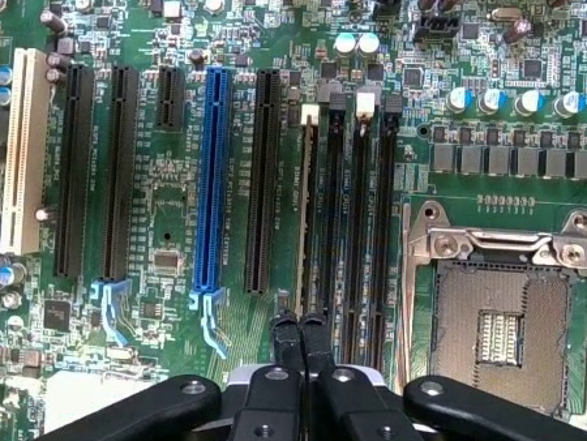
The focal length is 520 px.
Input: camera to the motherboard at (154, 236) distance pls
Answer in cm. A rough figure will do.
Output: Around 21 centimeters.
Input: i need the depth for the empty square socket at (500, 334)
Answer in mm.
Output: I'd estimate 206 millimeters.
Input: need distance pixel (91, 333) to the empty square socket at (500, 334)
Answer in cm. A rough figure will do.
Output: I get 17 centimeters.
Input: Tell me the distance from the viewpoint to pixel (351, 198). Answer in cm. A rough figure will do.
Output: About 20 centimeters.
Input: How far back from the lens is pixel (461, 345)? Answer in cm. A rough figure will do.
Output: Close to 21 centimeters.
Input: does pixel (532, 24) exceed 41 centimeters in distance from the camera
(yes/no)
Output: No
